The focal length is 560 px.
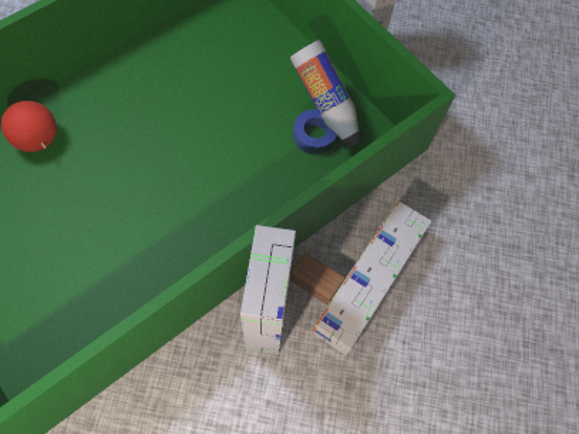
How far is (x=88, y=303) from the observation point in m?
0.65

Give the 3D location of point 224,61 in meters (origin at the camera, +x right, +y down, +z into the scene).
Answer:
(-0.092, -0.218, 0.798)

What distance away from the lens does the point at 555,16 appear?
0.86m

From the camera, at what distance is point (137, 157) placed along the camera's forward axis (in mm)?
730

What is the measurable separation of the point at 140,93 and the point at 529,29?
58.1cm

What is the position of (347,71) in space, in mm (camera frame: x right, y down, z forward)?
(81, -201, 785)

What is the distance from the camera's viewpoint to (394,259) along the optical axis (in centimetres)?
64.7

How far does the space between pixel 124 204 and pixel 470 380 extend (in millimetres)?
466

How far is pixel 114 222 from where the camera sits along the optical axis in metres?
0.69

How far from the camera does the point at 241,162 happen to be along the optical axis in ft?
2.40

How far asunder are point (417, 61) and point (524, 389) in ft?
1.31

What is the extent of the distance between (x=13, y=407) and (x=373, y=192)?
469 millimetres

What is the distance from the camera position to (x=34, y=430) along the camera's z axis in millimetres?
560

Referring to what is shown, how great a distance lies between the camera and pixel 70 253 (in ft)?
2.21

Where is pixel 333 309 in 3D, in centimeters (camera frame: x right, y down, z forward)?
(4.9, 10.3, 62.0)

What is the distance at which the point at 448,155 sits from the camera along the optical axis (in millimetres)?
754
